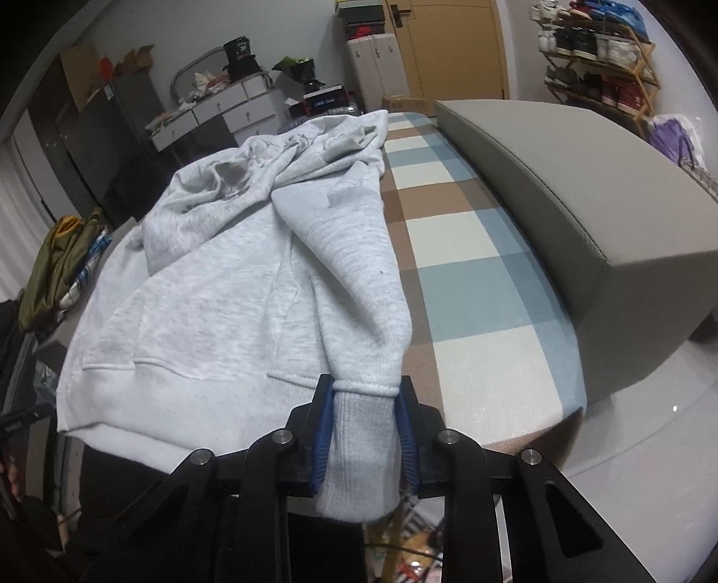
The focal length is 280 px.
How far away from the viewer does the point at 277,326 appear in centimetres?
17.7

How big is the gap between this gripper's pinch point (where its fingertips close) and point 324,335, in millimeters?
37

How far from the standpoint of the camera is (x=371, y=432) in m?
0.10

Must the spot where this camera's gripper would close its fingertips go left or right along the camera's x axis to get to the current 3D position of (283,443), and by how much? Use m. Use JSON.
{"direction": "left", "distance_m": 0.026}

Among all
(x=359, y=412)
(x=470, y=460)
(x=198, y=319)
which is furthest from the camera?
(x=198, y=319)

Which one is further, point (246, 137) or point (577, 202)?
point (246, 137)

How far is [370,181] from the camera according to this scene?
259 millimetres

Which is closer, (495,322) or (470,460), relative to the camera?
(470,460)

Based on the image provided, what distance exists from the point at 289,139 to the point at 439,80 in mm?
1910

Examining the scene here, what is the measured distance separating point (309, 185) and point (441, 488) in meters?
0.32

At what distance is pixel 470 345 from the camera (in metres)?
0.15

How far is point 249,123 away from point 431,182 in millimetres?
1672

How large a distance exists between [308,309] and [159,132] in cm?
203.6

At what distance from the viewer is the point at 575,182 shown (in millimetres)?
147

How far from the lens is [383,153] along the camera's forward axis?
0.35 meters

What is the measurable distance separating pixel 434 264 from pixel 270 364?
0.13 metres

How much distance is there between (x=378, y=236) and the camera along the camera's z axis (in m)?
0.17

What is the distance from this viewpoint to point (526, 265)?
0.18m

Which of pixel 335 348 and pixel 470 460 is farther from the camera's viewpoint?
pixel 335 348

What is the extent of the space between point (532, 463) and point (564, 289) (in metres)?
0.14

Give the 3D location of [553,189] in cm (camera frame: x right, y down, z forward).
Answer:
(13.1, -8.6, 14.7)

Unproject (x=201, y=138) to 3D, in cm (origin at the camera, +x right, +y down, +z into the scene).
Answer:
(-120.7, -127.5, 146.7)

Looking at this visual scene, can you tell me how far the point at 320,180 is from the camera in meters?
0.30

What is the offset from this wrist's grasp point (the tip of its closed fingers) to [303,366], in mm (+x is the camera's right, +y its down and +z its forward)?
(-36, -6, 21)

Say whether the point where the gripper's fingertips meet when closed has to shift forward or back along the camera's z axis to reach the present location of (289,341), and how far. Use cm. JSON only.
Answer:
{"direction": "forward", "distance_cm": 3.7}

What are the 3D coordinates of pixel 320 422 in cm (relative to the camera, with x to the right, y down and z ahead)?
(-1.6, 3.8, 9.0)

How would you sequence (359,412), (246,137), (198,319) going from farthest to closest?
(246,137) > (198,319) > (359,412)
